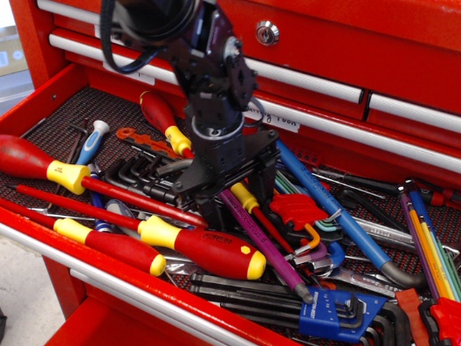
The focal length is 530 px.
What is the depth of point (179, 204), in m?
0.44
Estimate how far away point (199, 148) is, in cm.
43.5
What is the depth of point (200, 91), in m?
0.37
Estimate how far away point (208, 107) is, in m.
0.38
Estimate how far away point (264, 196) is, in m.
0.48
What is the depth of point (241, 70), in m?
0.36
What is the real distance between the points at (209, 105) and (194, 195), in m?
0.09
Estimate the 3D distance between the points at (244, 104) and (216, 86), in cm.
2.4
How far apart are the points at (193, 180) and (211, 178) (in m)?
0.01
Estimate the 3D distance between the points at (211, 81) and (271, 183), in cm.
12.3
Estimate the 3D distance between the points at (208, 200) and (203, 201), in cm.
0.4
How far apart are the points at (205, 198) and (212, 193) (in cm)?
1.4
